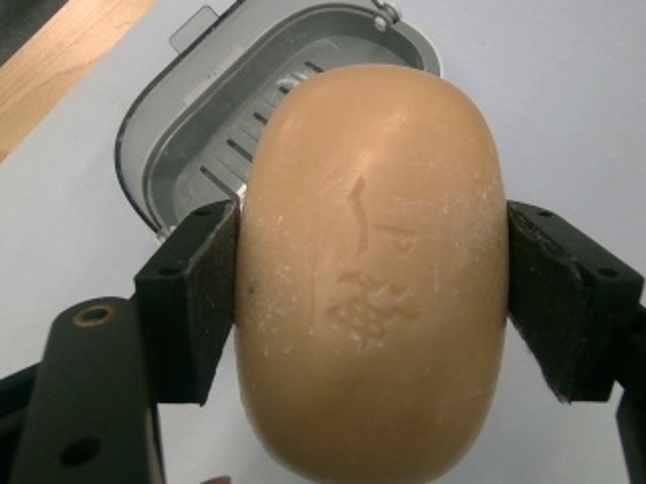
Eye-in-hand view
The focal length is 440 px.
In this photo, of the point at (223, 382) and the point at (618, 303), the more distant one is the point at (223, 382).
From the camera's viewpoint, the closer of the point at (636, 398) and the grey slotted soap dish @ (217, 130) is the point at (636, 398).
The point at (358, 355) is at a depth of 8.0 cm.
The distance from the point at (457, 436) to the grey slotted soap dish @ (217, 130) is 15.2 cm.
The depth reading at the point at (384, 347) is 8.0 cm.
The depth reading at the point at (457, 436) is 8.5 cm.
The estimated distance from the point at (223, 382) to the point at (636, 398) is 16.4 cm.
